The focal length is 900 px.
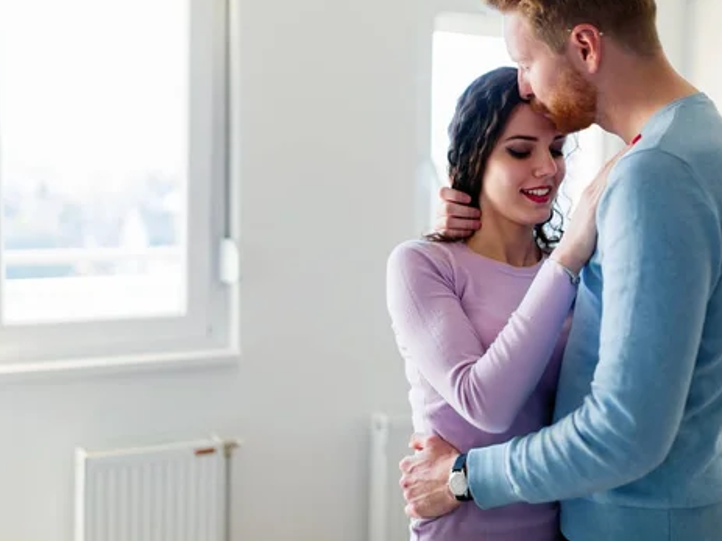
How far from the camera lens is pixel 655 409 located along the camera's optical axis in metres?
0.99

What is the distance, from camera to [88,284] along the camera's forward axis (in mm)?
2487

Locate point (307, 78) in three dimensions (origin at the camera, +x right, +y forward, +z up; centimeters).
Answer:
(-15, 263, 56)

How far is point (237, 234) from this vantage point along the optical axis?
2.58 m

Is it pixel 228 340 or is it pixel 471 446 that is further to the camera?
pixel 228 340

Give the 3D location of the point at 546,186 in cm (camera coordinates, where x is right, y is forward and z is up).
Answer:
(28, 138, 13)

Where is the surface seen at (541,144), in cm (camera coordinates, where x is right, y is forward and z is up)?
(28, 137, 19)

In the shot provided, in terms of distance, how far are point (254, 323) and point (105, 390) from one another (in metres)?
0.45

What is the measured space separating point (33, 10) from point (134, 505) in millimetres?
1318

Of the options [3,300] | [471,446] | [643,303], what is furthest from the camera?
[3,300]

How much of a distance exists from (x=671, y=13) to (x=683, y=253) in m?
2.68

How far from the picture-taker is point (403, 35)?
277 centimetres

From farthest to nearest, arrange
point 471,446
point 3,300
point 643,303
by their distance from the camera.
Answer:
point 3,300
point 471,446
point 643,303

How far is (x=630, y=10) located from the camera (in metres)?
1.07

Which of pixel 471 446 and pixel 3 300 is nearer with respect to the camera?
pixel 471 446

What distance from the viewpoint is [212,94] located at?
257 centimetres

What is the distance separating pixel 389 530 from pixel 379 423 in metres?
0.33

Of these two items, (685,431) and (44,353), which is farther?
(44,353)

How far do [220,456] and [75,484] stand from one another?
382mm

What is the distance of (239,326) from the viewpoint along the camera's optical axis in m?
2.59

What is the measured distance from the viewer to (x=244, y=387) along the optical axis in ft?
8.59

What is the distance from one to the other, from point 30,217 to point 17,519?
2.58 feet

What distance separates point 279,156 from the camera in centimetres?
261
